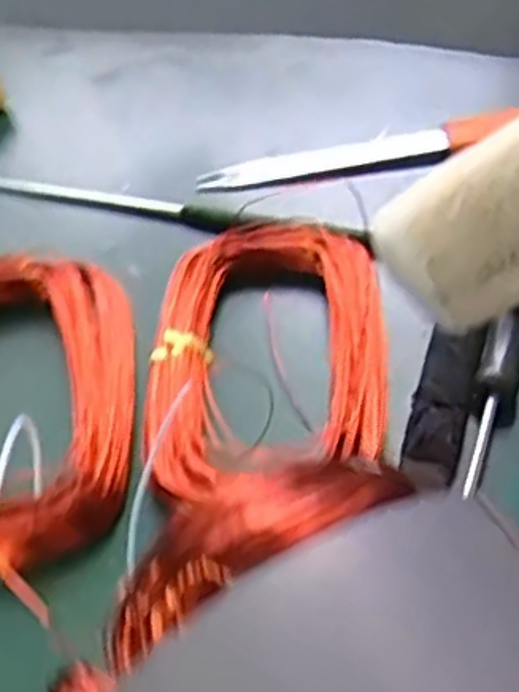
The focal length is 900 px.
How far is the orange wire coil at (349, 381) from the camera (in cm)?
45.9
